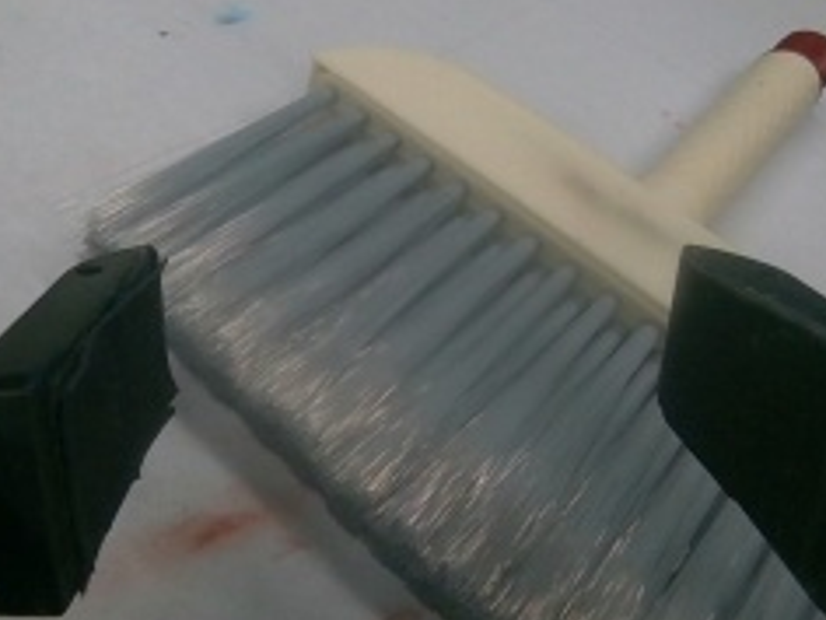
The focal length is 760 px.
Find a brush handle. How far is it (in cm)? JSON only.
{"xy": [694, 180], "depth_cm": 19.0}
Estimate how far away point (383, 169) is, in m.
0.165
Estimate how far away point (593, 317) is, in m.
0.147
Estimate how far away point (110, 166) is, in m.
0.168
